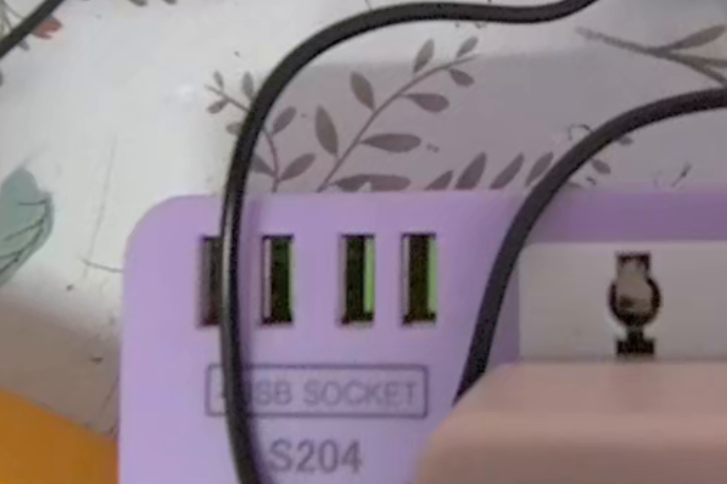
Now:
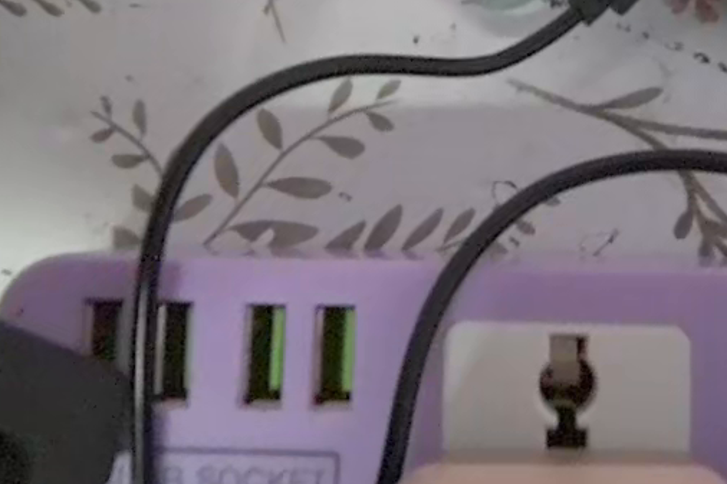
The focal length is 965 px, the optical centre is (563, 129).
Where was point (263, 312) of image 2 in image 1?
[355, 242]
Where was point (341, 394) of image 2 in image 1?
[427, 314]
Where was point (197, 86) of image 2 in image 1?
[295, 56]
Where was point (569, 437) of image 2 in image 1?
[637, 346]
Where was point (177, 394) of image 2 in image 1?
[283, 318]
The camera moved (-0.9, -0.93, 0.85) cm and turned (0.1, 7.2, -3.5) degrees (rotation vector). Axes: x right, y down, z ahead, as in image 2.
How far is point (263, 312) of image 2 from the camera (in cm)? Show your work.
In image 1: (355, 242)
Lens distortion: small, but non-square pixels can throw off triangulation
Depth by eye ≈ 13.4 cm
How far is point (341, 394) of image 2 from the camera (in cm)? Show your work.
In image 1: (427, 314)
Lens distortion: small, but non-square pixels can throw off triangulation
Depth by eye ≈ 13.3 cm
